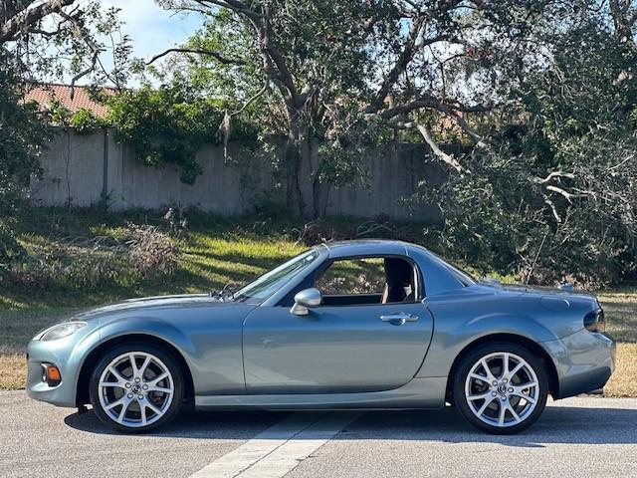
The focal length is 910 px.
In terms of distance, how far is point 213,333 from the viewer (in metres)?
6.86

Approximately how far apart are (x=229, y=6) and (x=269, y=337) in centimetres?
1140

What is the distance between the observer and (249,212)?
2116 centimetres

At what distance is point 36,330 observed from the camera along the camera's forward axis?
40.1 feet

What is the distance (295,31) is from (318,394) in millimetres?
10154

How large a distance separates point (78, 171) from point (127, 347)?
45.3ft

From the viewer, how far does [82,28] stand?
16156 millimetres

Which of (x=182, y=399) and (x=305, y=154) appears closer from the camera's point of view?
(x=182, y=399)

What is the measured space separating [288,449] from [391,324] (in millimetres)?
1229

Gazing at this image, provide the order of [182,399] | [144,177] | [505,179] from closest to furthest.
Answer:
[182,399] < [505,179] < [144,177]

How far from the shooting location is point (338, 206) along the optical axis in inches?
854

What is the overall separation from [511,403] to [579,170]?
930 centimetres

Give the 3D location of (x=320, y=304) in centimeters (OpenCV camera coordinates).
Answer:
(2, 51, 716)

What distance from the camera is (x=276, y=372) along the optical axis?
6.88 metres

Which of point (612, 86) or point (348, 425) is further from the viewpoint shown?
point (612, 86)

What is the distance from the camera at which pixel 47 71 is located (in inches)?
649

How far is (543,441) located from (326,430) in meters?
1.66

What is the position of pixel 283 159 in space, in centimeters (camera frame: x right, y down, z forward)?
(-80, -179, 2064)

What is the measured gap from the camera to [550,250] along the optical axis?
1545 cm

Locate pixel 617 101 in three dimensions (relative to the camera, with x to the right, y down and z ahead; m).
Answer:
(5.47, -2.52, 16.70)

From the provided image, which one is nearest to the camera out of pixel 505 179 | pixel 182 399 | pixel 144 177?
pixel 182 399

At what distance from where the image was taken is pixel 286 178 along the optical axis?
826 inches

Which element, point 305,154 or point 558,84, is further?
point 305,154
